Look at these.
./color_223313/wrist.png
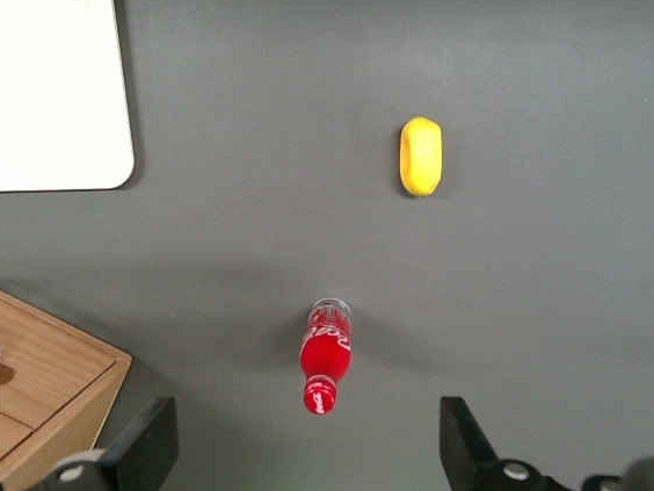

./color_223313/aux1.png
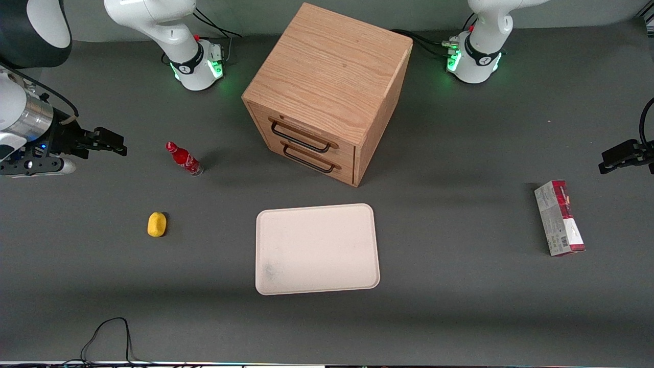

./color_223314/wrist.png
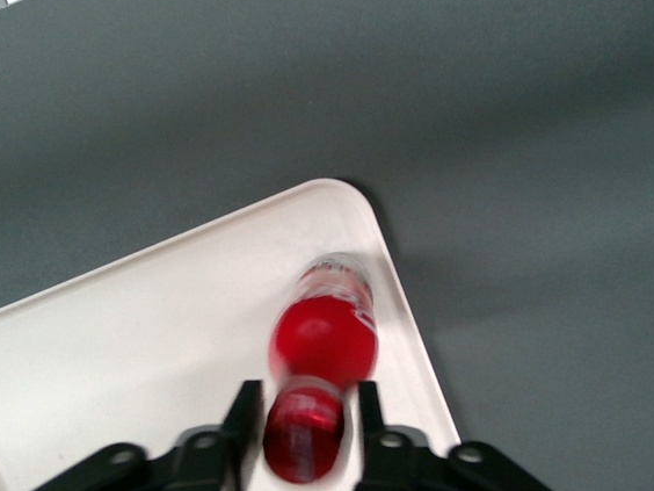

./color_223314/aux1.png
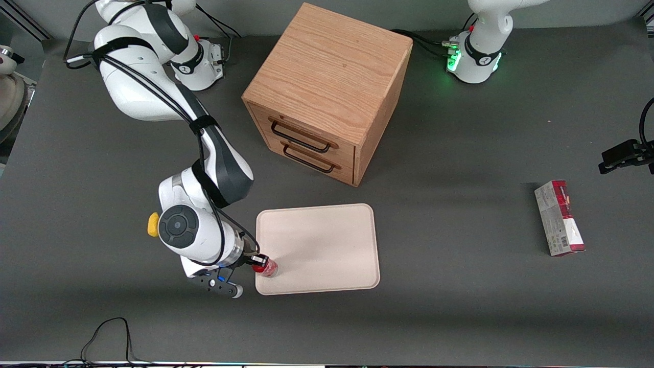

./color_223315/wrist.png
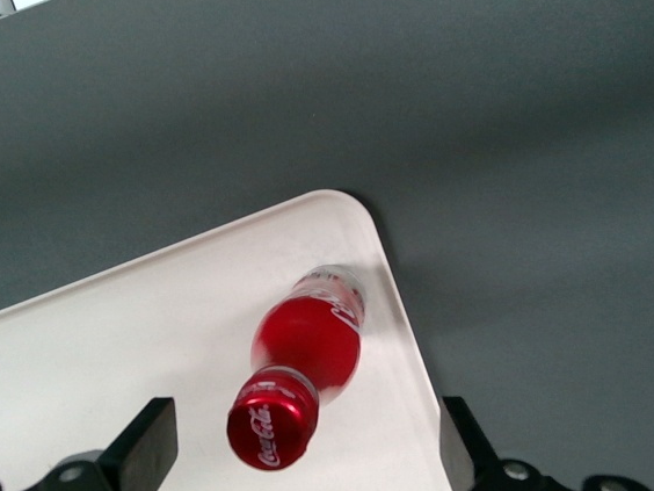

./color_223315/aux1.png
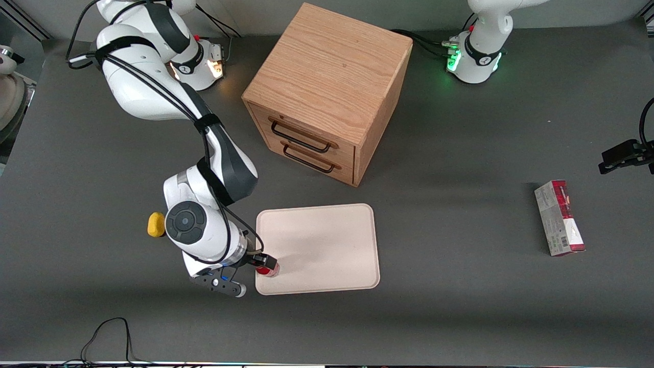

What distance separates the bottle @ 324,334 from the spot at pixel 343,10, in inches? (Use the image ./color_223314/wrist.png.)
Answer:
Close to 8.7 inches.
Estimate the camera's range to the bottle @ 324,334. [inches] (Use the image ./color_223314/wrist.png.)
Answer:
Close to 7.3 inches.
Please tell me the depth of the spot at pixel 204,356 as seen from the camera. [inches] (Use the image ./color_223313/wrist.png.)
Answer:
I'd say 22.8 inches.
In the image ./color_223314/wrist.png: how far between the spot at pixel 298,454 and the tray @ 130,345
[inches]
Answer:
9.7 inches or so.
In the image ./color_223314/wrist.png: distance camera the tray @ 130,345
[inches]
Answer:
13.3 inches from the camera.
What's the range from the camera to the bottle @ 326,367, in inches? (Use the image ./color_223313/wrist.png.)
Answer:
Looks like 16.3 inches.
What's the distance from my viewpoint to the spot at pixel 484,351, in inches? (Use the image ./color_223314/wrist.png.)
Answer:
I'd say 12.3 inches.
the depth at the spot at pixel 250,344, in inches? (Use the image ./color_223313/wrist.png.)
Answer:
Around 22.5 inches.
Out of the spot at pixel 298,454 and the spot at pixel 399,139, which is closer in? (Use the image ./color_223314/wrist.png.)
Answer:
It's the spot at pixel 298,454.
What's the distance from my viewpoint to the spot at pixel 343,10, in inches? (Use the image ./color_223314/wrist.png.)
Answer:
That's 11.6 inches.
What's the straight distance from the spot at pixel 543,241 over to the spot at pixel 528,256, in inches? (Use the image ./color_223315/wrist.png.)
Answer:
~0.6 inches
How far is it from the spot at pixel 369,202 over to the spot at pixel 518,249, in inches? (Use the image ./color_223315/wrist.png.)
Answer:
4.3 inches or so.
